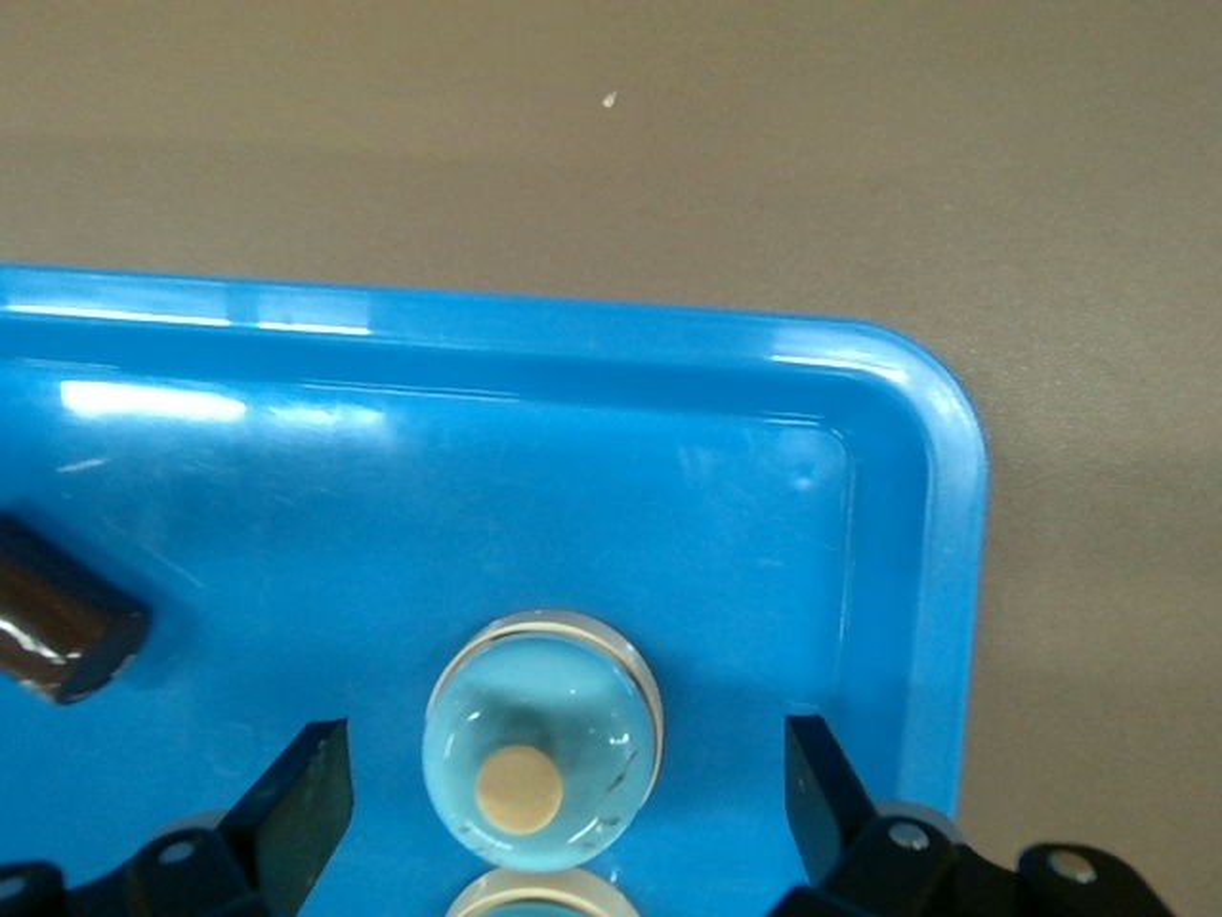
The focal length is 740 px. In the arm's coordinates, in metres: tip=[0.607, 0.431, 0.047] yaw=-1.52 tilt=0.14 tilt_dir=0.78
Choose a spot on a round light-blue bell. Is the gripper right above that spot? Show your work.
Round light-blue bell: pixel (547, 744)
Where the gripper would land: (573, 712)
Offset right in the picture ≈ -0.006 m
Offset up in the picture ≈ -0.007 m
Picture right, in the arm's axes = (cos(yaw), sin(yaw)) = (cos(-1.52), sin(-1.52)) = (0.051, -0.999)
Picture up, in the arm's axes = (-sin(yaw), cos(yaw)) = (0.999, 0.051)
Move = offset right × picture right + offset up × picture up = -0.006 × (0.051, -0.999) + (-0.007) × (0.999, 0.051) = (-0.007, 0.006) m
Target = tip + move = (0.607, 0.431) + (-0.007, 0.006) = (0.600, 0.437) m
Distance to move = √((-0.007)² + 0.006²) = 0.009 m
Lined up (within 0.02 m)? 0.009 < 0.02, so yes
